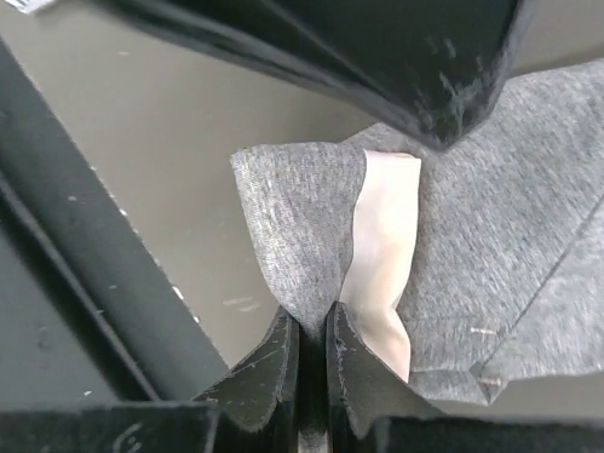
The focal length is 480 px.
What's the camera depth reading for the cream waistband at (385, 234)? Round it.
Depth: 14 centimeters.
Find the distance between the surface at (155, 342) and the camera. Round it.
About 18 centimeters.
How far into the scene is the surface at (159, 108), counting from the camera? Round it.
About 17 centimeters.
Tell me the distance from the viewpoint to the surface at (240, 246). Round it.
It's about 17 centimeters away.
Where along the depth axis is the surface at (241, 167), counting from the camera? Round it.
About 13 centimeters.
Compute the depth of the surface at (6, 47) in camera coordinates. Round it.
18 centimeters.
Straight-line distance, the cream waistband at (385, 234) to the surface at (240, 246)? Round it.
Somewhere around 5 centimeters.
